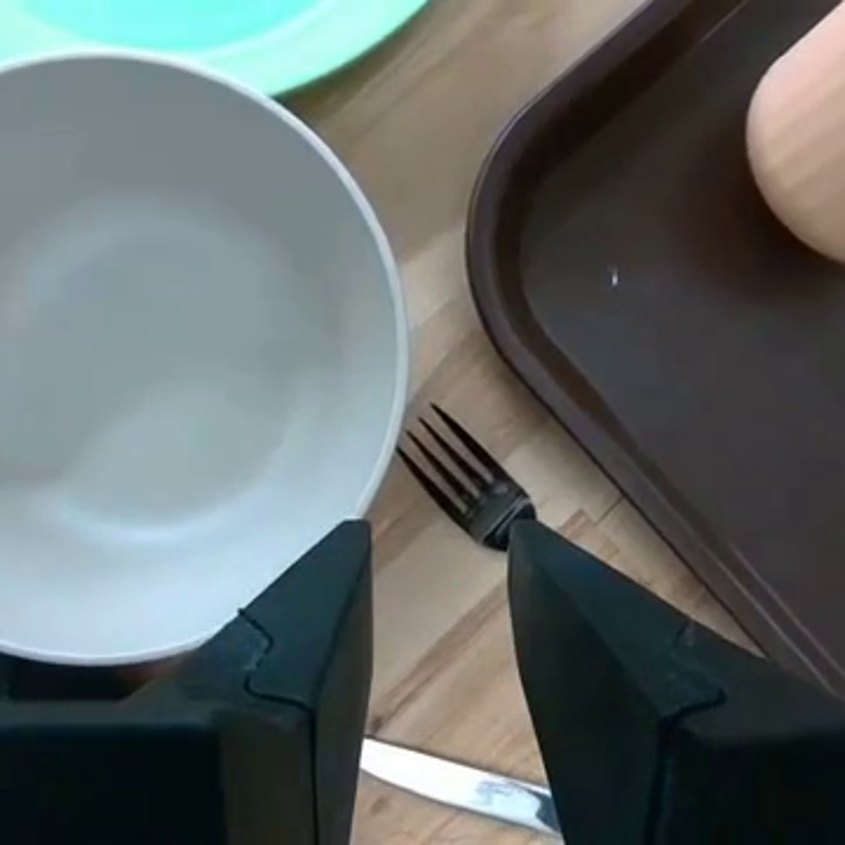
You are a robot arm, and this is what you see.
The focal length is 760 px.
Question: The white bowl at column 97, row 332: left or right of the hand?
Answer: Left.

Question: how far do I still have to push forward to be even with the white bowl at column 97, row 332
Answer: About 0.167 m.

